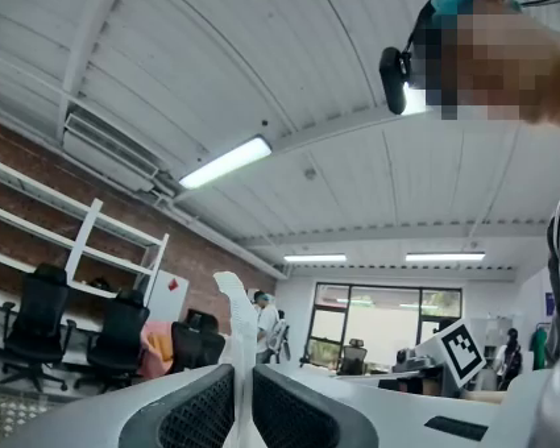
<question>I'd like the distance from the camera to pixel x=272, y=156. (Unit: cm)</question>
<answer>177 cm.</answer>
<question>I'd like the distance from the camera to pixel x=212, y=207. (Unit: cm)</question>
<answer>310 cm.</answer>
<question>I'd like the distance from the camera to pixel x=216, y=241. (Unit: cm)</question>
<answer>340 cm.</answer>
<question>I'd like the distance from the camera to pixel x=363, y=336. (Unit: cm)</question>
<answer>363 cm.</answer>
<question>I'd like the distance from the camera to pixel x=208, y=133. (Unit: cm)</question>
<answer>186 cm.</answer>
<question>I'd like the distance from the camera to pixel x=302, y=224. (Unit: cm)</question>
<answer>311 cm.</answer>
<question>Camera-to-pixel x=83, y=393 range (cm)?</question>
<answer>77 cm.</answer>
